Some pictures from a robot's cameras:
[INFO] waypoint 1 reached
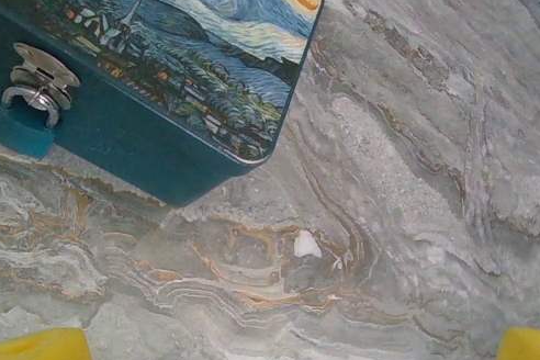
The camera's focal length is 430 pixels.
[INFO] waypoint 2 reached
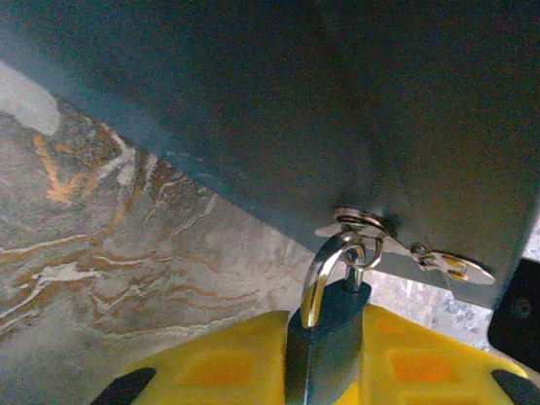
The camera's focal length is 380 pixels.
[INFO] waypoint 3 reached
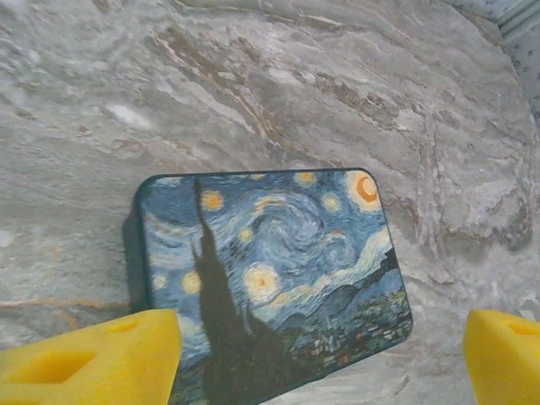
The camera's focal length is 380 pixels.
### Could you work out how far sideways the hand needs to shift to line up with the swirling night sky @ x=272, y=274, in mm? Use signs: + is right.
-25

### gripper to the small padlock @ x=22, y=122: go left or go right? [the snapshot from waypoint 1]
left

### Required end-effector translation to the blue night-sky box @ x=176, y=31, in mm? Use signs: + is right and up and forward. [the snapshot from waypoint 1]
(-43, 54, 108)

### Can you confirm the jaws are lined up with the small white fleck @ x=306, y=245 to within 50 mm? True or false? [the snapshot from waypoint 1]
false

